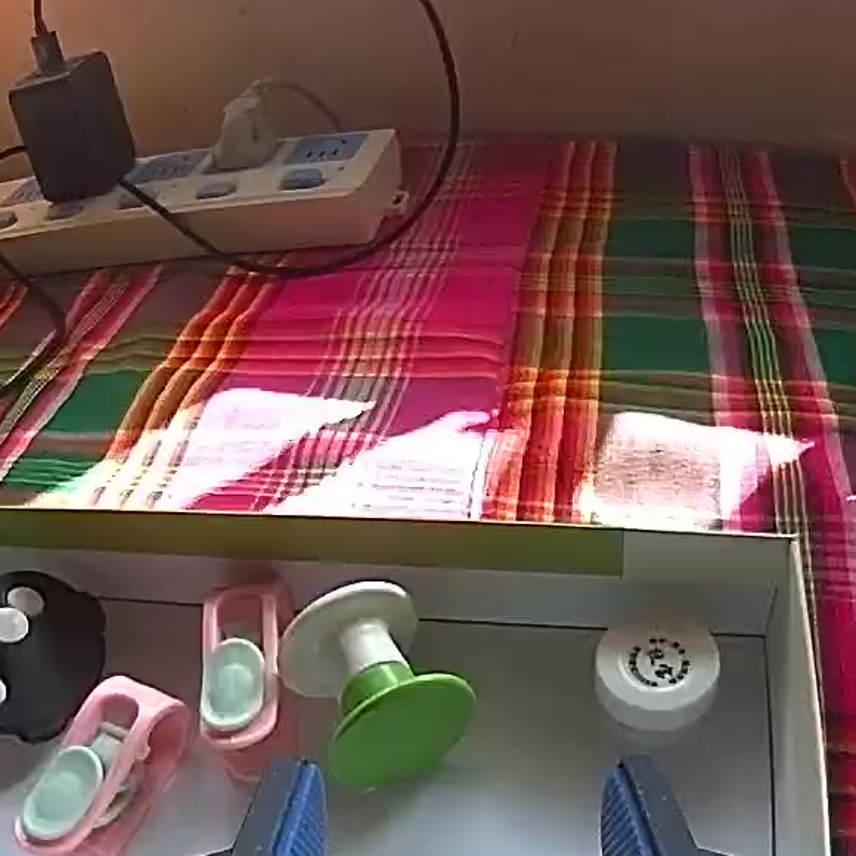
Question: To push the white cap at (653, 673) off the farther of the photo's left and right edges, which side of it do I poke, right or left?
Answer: right

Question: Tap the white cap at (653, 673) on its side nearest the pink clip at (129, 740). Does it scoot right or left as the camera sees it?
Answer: right

